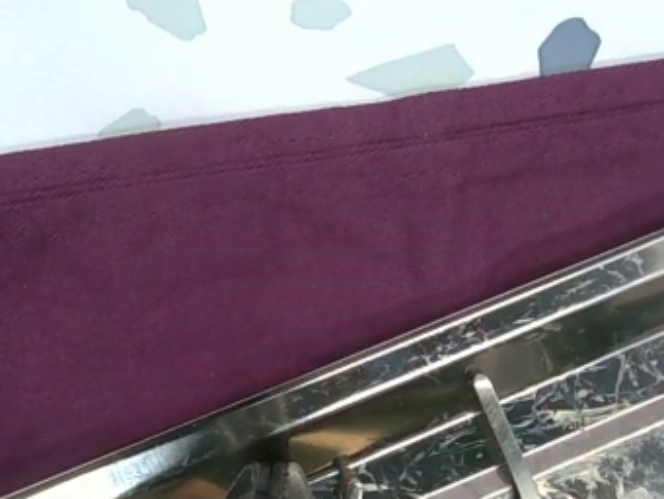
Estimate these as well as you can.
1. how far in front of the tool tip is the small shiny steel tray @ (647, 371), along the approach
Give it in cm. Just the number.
1.9
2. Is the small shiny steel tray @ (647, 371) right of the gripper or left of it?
right
